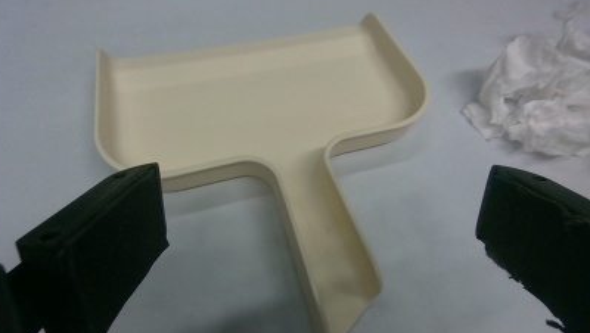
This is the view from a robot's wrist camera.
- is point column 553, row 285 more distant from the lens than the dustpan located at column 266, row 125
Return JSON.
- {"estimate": false}
